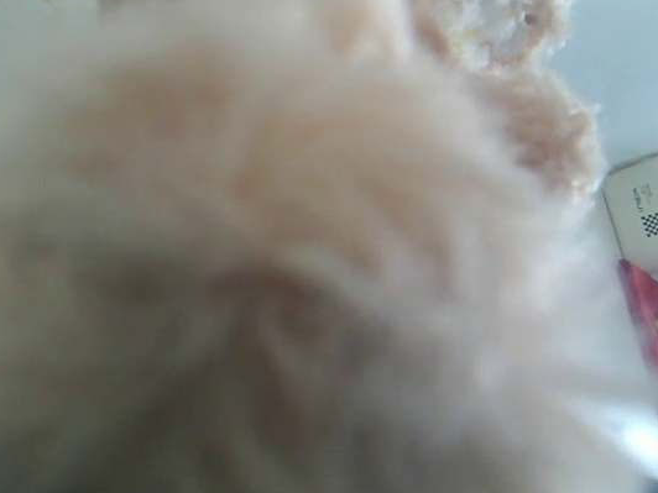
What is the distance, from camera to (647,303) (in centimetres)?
127.8

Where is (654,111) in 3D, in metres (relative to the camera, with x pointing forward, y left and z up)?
(1.088, -0.578, 0.240)

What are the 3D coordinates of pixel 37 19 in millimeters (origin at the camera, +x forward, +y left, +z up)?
(279, 135, 106)

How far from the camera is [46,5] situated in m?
0.285

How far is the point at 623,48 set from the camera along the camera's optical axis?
879mm

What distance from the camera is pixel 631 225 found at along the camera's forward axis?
1.288 m

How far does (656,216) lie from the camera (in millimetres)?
1260

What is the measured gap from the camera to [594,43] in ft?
2.796

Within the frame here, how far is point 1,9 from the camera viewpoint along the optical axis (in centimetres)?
26.6

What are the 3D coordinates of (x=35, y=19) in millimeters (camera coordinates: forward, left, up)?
(279, 136, 105)

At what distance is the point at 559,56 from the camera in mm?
869

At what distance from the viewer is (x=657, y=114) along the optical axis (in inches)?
43.36
